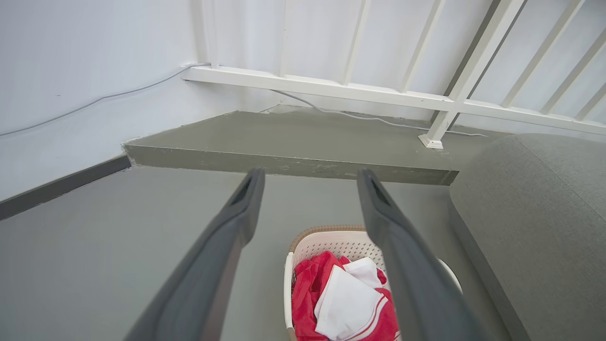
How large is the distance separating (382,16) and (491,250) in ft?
2.572

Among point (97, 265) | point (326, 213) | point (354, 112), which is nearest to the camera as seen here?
point (97, 265)

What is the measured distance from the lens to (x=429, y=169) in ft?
2.468

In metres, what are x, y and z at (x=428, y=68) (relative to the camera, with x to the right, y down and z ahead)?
(0.508, -0.377, 0.911)

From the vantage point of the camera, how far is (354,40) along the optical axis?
635 mm

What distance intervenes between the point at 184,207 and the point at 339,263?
41.3 cm

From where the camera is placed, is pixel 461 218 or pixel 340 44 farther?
pixel 340 44

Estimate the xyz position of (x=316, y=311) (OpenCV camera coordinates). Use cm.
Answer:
(2.5, 26.6, 40.0)

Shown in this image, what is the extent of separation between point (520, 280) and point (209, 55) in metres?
0.873

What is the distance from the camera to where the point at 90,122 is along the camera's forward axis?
1.770ft

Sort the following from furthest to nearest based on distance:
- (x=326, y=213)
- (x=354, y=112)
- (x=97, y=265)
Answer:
(x=354, y=112) > (x=326, y=213) > (x=97, y=265)

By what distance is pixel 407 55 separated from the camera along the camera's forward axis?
884mm

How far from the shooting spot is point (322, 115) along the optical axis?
92.5cm

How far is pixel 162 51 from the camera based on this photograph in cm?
57.1

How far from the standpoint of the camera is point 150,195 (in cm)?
60.6

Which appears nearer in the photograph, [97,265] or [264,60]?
[97,265]

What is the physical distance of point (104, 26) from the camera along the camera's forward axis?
459 millimetres

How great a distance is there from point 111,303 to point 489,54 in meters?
1.118

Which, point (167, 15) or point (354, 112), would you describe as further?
point (354, 112)

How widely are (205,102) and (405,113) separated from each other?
0.796 m

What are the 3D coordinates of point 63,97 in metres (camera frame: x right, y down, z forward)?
(-0.520, -0.139, 0.472)

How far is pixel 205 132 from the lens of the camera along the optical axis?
0.728m

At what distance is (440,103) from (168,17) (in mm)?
820
